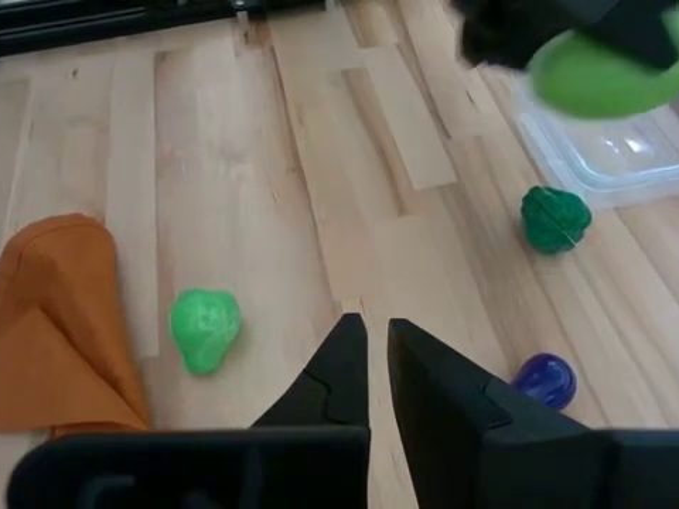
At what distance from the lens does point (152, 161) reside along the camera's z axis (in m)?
0.44

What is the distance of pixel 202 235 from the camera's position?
15.70 inches

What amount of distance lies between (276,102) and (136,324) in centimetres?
26.5

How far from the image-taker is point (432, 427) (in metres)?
0.07

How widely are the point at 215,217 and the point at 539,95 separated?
0.28 meters

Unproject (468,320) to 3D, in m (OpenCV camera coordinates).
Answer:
(0.099, 0.050, 0.355)

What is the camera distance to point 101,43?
1.770 feet

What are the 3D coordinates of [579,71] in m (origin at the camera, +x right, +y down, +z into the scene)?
(0.112, -0.086, 0.218)

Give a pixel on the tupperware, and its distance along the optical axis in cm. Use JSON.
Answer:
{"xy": [669, 142], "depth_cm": 44.0}

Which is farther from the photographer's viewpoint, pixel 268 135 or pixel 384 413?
pixel 268 135

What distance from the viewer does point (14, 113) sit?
483 mm

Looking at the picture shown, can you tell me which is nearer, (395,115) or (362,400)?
(362,400)

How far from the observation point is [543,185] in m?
0.42

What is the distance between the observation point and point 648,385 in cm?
32.8

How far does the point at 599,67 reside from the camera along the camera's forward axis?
214 millimetres

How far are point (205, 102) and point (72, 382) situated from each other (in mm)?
309

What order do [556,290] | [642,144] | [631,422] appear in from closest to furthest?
[631,422], [556,290], [642,144]

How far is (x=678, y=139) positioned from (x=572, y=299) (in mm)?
215
